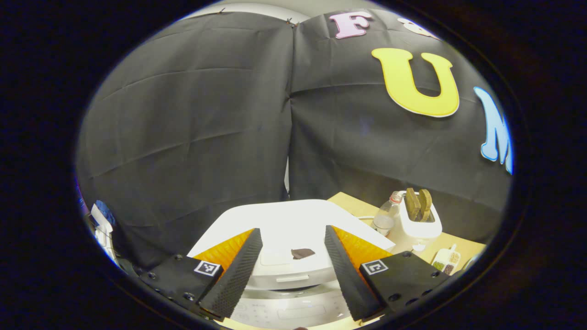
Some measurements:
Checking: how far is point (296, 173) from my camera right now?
75.3 cm
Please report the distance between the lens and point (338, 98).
46.0 cm
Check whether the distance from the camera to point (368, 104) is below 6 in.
No
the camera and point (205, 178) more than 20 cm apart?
Yes
